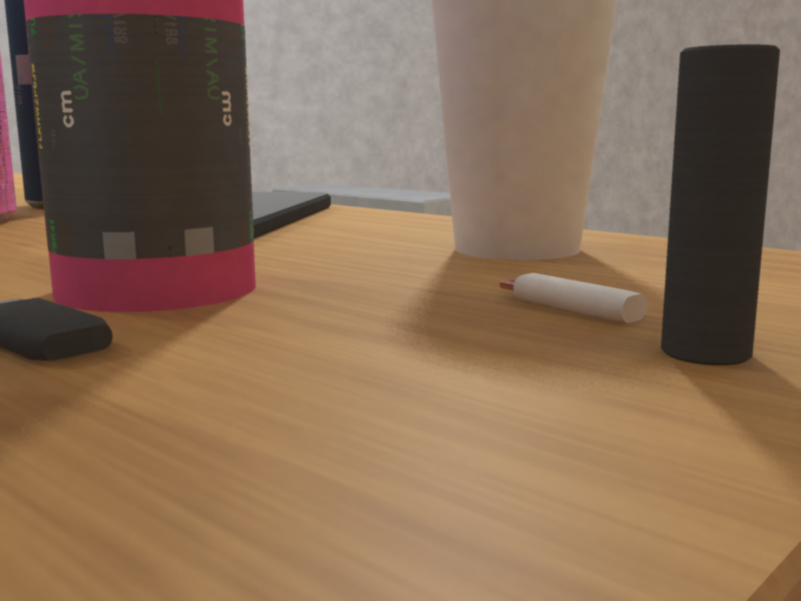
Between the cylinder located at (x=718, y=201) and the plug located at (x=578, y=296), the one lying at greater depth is the plug.
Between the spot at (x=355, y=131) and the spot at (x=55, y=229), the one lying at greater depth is the spot at (x=355, y=131).
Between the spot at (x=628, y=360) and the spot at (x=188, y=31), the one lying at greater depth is the spot at (x=188, y=31).
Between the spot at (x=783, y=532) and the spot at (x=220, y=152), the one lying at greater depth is the spot at (x=220, y=152).
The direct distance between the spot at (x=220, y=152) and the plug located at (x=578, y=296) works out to 10.8 centimetres.
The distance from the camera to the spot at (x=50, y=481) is 12.6 centimetres.
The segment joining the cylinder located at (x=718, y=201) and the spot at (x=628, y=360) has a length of 3.9 centimetres.
